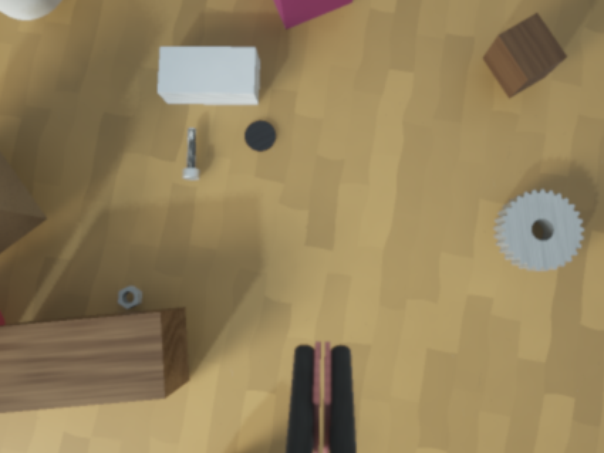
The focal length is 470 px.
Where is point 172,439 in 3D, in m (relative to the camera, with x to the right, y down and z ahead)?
(-0.084, 0.138, 0.309)

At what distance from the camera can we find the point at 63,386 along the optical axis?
271 millimetres

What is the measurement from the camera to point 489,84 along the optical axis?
0.320 metres

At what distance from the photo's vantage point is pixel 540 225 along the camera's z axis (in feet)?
1.008

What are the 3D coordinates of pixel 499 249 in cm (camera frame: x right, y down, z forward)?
(13.2, 1.5, 30.8)

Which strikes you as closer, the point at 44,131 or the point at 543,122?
the point at 543,122

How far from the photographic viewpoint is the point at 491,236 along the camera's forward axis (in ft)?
1.014

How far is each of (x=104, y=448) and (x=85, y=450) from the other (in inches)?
0.48

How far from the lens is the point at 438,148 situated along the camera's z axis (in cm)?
31.8

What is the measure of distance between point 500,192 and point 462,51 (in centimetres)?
10.2

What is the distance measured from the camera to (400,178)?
0.317m

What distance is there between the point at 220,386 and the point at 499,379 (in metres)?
0.182

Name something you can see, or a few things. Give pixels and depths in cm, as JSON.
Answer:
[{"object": "nut", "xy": [124, 300], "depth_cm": 31.6}, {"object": "gear", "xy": [552, 225], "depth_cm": 29.3}, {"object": "bolt", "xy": [191, 168], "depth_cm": 31.6}, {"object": "coin", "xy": [260, 135], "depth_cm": 32.4}, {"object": "block", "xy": [84, 361], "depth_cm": 27.2}]

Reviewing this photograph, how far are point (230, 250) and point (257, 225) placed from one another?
0.98 inches

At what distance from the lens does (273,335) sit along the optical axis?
31.2cm

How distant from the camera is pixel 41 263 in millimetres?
327
